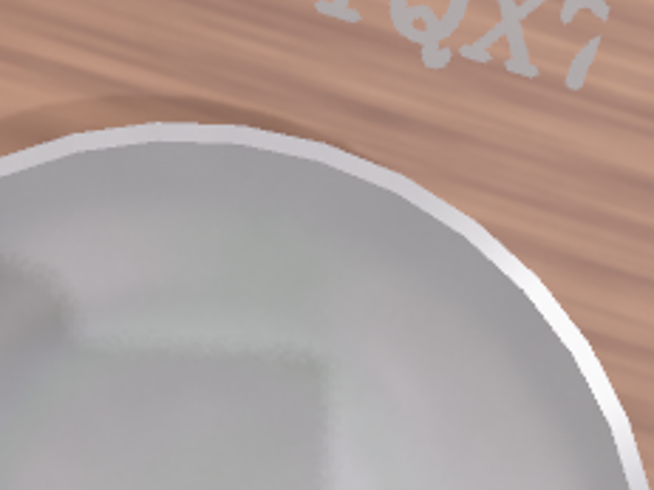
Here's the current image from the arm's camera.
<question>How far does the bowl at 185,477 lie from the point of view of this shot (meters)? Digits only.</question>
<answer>0.245</answer>
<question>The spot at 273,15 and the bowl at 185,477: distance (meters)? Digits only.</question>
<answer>0.087</answer>
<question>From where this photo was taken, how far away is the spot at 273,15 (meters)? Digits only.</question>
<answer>0.244</answer>
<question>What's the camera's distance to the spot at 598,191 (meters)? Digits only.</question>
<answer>0.248</answer>
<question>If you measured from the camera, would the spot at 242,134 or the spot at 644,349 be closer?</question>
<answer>spot at 242,134</answer>
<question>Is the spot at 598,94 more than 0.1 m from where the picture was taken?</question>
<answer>Yes.</answer>
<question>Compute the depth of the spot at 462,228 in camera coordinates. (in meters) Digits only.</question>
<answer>0.217</answer>
